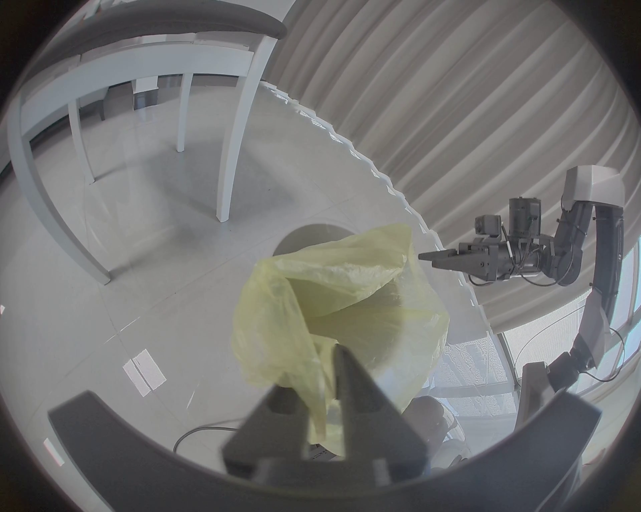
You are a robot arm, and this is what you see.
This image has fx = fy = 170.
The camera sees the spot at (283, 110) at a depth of 41.9 inches.
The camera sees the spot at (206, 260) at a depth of 14.4 inches.
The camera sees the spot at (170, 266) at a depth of 12.3 inches.
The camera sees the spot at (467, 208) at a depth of 36.5 inches.
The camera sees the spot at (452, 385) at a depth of 22.4 inches.
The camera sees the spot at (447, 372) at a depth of 23.3 inches.
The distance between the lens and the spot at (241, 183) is 20.7 inches.
